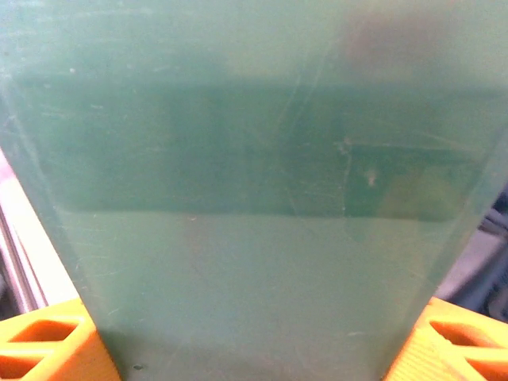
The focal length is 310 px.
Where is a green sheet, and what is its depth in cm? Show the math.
Location: (254, 198)
Opposite edges: (25, 190), (500, 190)
Apparent span = 500 − 25 = 475 px
Actual span ≈ 7.8 cm
Depth = focal length × actual span ÷ apparent span = 310 × 7.8 ÷ 475 = 5.1 cm
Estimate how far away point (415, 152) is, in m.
0.047
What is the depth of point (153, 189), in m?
0.052
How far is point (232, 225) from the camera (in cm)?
5.5
